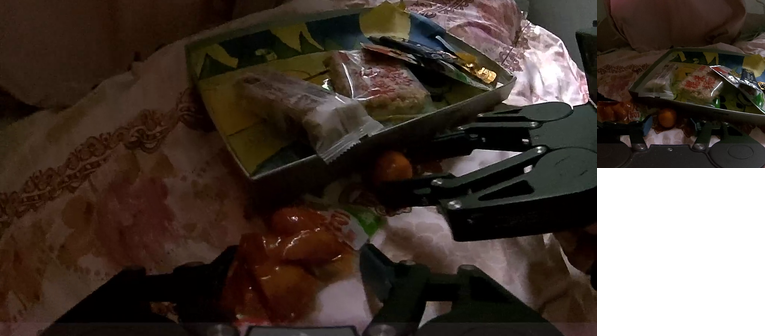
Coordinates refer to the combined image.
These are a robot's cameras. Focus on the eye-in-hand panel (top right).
A gripper closing on the small orange ball seen at (667, 117) needs an opening of about 3.4cm.
